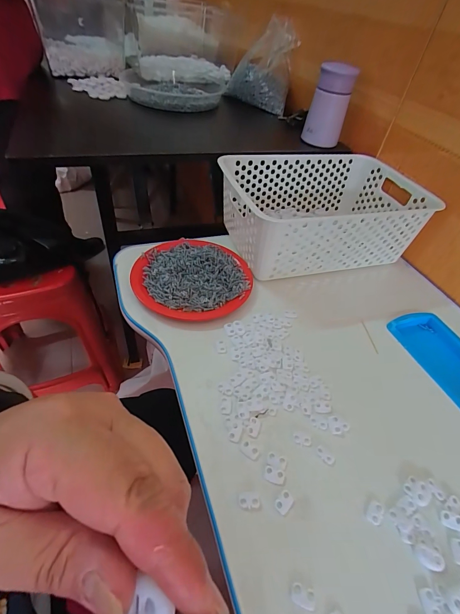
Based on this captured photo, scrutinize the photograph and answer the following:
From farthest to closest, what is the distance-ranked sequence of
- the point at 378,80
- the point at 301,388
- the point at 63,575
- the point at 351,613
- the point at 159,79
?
the point at 159,79 → the point at 378,80 → the point at 301,388 → the point at 351,613 → the point at 63,575

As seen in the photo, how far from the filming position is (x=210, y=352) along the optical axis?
1.212 feet

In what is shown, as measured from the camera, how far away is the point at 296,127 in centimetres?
66.0

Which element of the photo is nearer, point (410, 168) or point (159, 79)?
point (410, 168)

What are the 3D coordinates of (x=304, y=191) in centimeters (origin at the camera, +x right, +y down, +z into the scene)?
(14.1, -21.8, 58.5)

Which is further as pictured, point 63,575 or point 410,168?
point 410,168

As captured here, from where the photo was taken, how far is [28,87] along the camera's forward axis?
0.750 metres

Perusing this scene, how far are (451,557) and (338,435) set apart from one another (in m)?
0.118

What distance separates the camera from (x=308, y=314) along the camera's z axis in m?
0.429

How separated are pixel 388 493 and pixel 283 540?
0.107m

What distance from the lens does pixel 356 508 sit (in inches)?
10.61

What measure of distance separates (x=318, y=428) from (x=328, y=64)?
0.563 meters

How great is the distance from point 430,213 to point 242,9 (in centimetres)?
89.7

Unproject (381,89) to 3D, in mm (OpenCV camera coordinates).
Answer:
(257, -367, 526)

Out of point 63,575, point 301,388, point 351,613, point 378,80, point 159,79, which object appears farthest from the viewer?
point 159,79

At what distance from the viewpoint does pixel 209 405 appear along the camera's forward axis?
323mm

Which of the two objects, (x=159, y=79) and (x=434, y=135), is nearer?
(x=434, y=135)

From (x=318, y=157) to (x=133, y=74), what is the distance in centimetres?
54.6

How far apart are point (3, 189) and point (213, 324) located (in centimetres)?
81.9

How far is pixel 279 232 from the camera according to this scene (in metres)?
0.396

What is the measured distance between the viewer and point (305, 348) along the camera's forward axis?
0.385 m

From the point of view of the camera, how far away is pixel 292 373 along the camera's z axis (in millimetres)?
356

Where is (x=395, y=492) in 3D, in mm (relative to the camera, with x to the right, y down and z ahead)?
(149, 167, 280)
